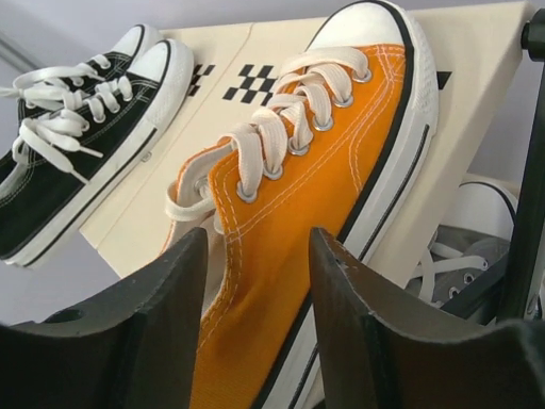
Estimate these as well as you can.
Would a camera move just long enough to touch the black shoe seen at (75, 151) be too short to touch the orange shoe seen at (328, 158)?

no

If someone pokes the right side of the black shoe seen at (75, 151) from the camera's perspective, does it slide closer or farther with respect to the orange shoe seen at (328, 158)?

farther

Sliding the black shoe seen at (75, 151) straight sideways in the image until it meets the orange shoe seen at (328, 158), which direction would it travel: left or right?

right

